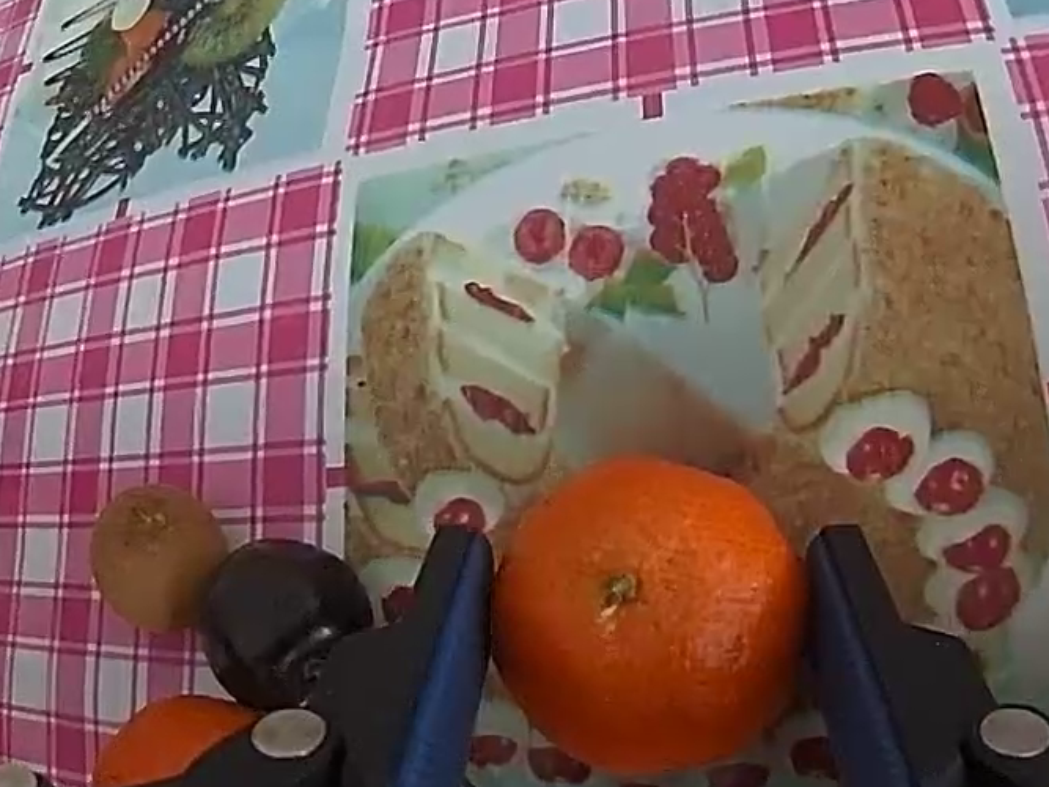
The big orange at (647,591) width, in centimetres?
4

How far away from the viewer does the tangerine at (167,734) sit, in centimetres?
12

